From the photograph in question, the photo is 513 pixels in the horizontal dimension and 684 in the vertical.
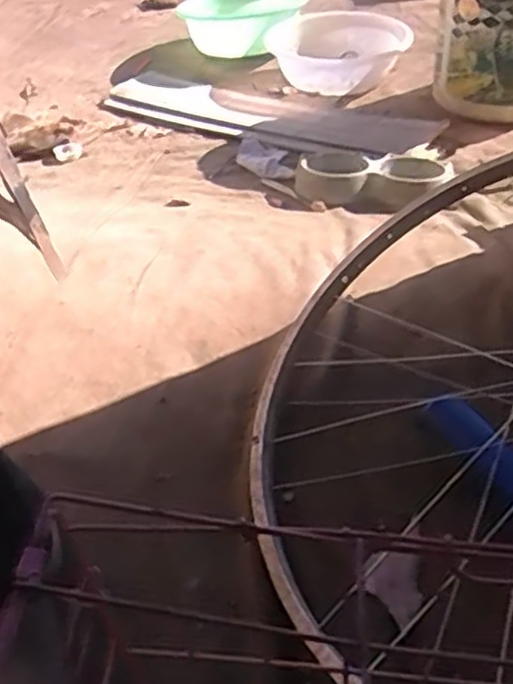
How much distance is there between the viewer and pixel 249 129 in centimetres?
144.1

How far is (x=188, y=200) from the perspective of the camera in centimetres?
123.7

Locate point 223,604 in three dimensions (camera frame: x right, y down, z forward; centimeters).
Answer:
(-3.1, 22.1, 65.1)

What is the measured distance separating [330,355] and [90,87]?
1205mm

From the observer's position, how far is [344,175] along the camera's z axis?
1.219 meters

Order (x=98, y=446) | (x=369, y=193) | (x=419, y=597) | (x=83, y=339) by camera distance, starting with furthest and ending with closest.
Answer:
(x=369, y=193) > (x=83, y=339) > (x=98, y=446) > (x=419, y=597)

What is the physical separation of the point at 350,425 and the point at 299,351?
107 mm

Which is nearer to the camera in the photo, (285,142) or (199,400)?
(199,400)

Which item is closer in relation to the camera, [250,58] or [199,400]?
[199,400]

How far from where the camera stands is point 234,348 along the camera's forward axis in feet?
2.848

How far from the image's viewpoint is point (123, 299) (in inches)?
37.22

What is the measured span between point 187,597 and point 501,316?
0.463m

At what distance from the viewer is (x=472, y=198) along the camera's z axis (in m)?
1.186

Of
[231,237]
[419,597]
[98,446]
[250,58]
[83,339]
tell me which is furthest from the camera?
[250,58]

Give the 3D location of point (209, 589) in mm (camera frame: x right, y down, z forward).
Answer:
(-44, 211, 656)

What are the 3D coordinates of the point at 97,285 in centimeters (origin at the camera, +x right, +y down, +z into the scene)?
(-22.3, -7.9, 97.0)

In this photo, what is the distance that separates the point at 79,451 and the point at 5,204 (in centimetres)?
28.4

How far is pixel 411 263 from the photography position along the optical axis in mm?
963

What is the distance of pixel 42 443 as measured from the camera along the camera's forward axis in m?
0.797

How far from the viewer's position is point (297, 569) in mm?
683

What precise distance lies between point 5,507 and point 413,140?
1001 mm

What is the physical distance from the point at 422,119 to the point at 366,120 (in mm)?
123

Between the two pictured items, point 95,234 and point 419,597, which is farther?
point 95,234
